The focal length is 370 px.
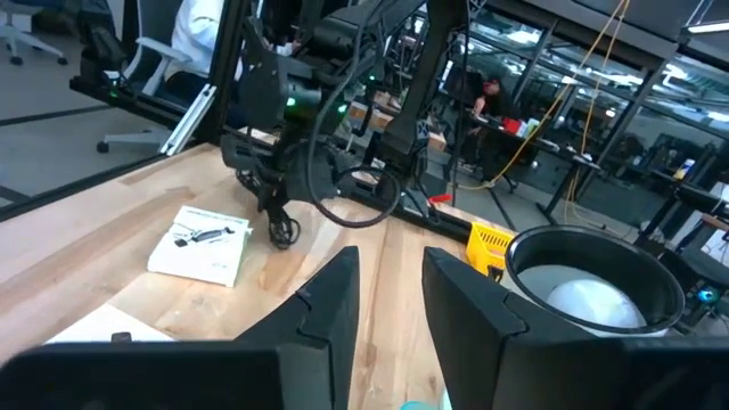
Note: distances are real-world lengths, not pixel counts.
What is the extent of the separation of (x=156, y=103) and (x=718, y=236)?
13.254 ft

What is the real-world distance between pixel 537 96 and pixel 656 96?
51.78 inches

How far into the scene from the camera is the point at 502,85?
4160 mm

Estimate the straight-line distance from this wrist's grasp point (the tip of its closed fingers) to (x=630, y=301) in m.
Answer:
0.23

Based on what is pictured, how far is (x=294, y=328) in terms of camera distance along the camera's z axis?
6.2 cm

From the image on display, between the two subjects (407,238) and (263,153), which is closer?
(263,153)

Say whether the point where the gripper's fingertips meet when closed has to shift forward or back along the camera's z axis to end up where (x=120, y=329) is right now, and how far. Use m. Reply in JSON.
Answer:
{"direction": "forward", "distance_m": 0.170}

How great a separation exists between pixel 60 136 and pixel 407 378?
269.9 centimetres

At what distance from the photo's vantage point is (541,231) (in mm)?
295

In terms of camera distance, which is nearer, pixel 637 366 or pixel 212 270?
pixel 637 366

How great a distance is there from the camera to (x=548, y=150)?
3.91 metres

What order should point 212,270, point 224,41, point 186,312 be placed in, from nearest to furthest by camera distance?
1. point 186,312
2. point 212,270
3. point 224,41

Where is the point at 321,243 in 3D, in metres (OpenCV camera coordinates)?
(-0.058, 0.058, 0.529)

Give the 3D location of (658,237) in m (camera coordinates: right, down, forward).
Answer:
(2.807, 0.333, 3.477)

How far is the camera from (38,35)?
10.612 ft

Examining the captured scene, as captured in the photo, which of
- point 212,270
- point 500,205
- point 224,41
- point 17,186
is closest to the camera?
point 212,270

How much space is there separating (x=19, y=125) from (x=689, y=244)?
4937 mm

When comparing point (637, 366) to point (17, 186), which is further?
point (17, 186)

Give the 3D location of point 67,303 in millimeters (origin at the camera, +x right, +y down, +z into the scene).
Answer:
(-241, 83, 301)

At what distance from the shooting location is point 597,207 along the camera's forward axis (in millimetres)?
4438

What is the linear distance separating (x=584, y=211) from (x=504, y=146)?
144.5cm

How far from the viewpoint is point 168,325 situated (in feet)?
1.04

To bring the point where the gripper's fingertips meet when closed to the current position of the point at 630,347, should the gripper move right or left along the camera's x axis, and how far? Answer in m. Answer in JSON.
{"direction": "right", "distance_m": 0.016}

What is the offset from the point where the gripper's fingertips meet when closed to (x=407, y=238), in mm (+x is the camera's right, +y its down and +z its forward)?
(66, 44, 529)

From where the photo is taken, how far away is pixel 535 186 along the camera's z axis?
4.21 meters

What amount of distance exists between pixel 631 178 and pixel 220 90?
5.02m

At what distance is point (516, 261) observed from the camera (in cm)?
28.5
